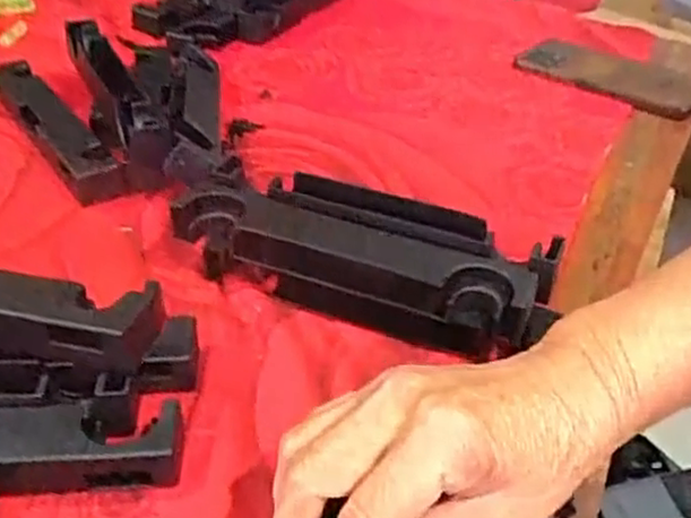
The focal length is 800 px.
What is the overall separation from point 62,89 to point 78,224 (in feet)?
0.640

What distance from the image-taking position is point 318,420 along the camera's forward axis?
1.000 feet

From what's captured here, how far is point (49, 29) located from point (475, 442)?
0.622 metres

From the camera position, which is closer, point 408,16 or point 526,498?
point 526,498

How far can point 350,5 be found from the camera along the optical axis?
822mm

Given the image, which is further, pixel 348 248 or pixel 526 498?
pixel 348 248

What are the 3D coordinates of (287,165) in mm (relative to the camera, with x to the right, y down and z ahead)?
(-41, -66, 572)

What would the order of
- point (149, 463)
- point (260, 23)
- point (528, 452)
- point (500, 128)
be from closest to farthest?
point (528, 452) → point (149, 463) → point (500, 128) → point (260, 23)

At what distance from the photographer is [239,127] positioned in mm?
608

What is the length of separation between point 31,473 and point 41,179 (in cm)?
25.5

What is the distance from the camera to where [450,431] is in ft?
0.882

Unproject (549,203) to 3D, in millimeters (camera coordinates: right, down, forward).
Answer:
(138, -38, 540)

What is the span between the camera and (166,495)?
34.2 cm

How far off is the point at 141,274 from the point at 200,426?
0.421 feet

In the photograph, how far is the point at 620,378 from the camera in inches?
11.75

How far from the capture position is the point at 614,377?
29.9 centimetres

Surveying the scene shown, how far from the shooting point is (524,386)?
0.974ft

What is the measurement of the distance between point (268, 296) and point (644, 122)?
0.359 meters

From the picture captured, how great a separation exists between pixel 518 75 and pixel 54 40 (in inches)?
16.25

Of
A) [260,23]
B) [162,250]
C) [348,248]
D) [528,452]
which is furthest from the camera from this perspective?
[260,23]

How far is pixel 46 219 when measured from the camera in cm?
50.7

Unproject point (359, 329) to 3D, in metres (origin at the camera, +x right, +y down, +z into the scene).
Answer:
(0.007, 0.038, 0.428)

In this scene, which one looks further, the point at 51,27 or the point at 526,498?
the point at 51,27
